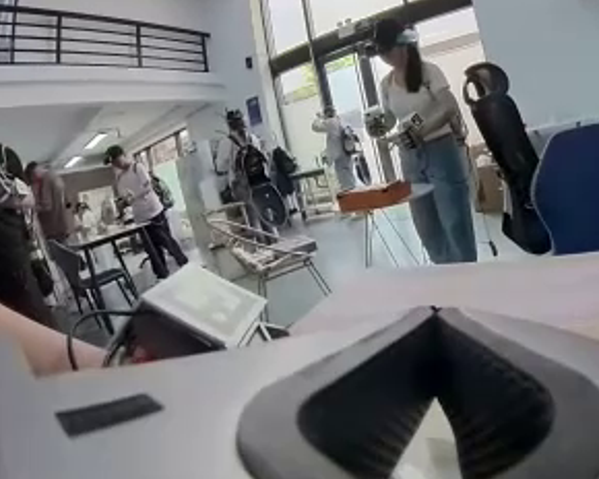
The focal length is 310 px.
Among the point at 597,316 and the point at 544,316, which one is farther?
the point at 544,316

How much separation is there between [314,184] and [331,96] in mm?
1349

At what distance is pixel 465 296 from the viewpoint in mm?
419

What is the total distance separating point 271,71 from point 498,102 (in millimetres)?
4659

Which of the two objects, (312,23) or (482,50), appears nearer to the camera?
(482,50)

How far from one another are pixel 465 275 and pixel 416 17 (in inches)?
159.54

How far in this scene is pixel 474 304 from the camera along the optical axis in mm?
394

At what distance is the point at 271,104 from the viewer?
4.853 meters

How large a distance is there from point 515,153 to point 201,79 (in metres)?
5.312

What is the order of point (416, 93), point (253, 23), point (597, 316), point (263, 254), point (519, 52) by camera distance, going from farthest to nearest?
1. point (253, 23)
2. point (519, 52)
3. point (263, 254)
4. point (416, 93)
5. point (597, 316)

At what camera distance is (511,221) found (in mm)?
1094

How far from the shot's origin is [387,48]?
4.143 ft

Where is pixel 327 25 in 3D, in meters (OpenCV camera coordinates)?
(0.177, -3.049, 3.974)

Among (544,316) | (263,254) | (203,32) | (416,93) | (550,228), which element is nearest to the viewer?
(544,316)

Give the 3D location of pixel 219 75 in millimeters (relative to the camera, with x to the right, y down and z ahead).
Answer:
(-1544, -2687, 5239)

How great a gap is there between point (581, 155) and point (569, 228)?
234 millimetres

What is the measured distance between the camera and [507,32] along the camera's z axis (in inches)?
92.01

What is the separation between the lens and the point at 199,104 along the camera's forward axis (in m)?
5.476

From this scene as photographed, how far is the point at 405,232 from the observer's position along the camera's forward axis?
2833 mm

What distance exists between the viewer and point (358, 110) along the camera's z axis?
13.690 ft

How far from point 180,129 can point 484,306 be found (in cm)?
720.6

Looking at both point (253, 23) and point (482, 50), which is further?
point (253, 23)

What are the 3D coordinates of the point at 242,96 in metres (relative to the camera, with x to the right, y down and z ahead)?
(-1.047, -2.244, 5.034)
